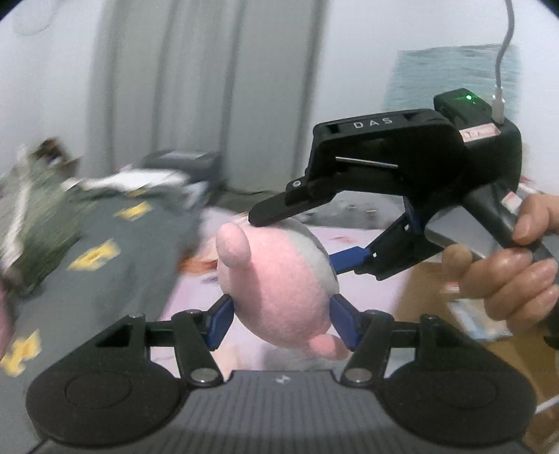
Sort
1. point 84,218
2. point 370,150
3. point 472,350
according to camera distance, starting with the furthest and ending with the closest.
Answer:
point 84,218 > point 370,150 > point 472,350

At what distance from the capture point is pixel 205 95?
6.690 ft

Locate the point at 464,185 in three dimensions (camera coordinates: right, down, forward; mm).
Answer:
(109, -31, 125)

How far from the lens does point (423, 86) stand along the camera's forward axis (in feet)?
4.31

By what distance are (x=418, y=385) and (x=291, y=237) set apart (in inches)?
4.31

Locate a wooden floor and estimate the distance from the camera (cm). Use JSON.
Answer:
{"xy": [426, 289], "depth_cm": 34.2}

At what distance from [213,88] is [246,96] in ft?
1.06

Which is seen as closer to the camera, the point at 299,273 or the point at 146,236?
the point at 299,273

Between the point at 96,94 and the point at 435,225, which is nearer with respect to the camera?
the point at 435,225

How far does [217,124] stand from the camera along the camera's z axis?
84.79 inches

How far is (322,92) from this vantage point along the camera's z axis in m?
1.85

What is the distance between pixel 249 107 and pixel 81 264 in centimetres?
214.3

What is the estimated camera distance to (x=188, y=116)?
2109mm

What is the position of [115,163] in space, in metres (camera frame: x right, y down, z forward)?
(-1.774, -0.793, 2.286)

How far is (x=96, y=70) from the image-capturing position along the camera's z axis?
1853 millimetres

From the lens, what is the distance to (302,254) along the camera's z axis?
144mm

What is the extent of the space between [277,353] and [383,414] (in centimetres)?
31.2

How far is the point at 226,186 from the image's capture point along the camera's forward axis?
2.38 metres
